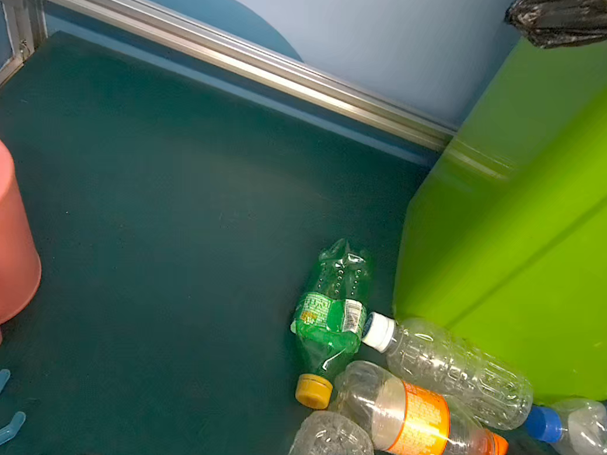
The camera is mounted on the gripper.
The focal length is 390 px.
### Scanning this photo from bottom to top, which of the crushed green bottle located at (328, 318) or the blue-capped bottle located at (593, 433) do you reach last?
the crushed green bottle

### As a shutter curtain closes across the frame starting from the right, which is hidden last, the blue-capped bottle located at (593, 433) or the white cap located at (383, 326)?
the white cap

### Sweeping the crushed green bottle located at (328, 318) farther from the blue-capped bottle located at (593, 433): fingers go on which side of the crushed green bottle located at (328, 318), left or right, in the camera view?
right

